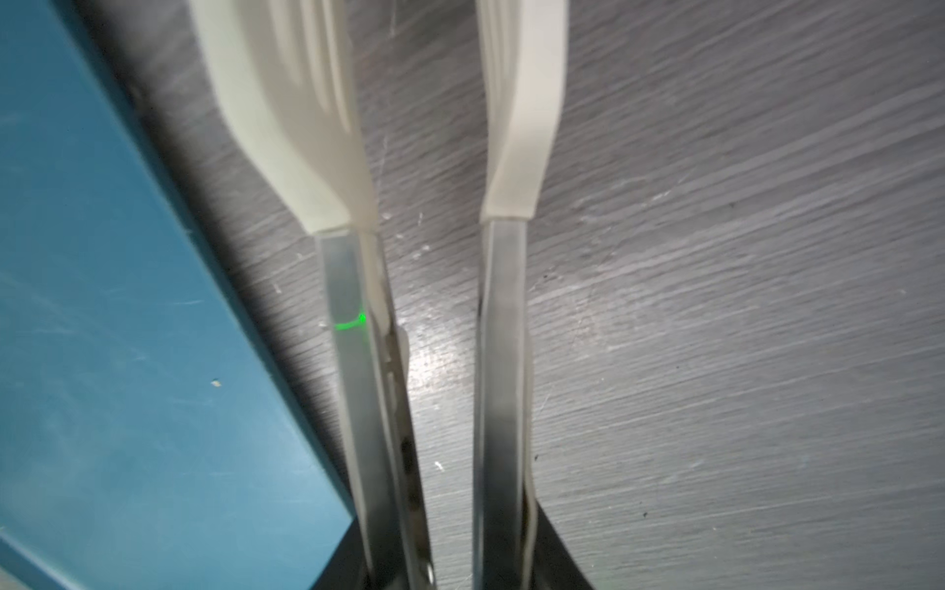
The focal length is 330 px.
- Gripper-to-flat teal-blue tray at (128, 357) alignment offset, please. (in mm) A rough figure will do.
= left by 137, then up by 3
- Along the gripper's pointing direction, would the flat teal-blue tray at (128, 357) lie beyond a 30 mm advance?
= Yep.
